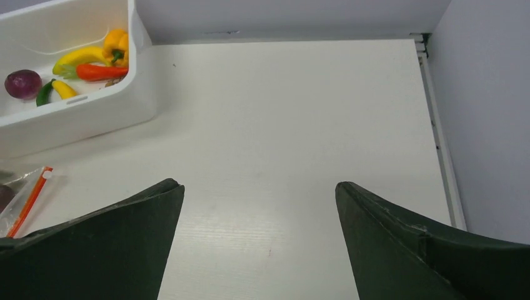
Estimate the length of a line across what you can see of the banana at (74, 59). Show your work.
Actual span ≈ 12.1 cm
Opposite edges: (55, 63), (102, 55)
Apparent span = √((102 − 55)² + (63 − 55)²) = 48 px
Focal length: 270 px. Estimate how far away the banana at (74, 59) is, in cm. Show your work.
Distance from the camera = focal length × actual span / apparent span = 270 × 12.1 / 48 = 68.1 cm
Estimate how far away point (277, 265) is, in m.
0.452
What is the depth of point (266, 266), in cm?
45.4
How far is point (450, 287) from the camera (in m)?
0.061
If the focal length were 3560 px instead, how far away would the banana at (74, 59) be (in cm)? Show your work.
Distance from the camera = focal length × actual span / apparent span = 3560 × 12.1 / 48 = 897.4 cm
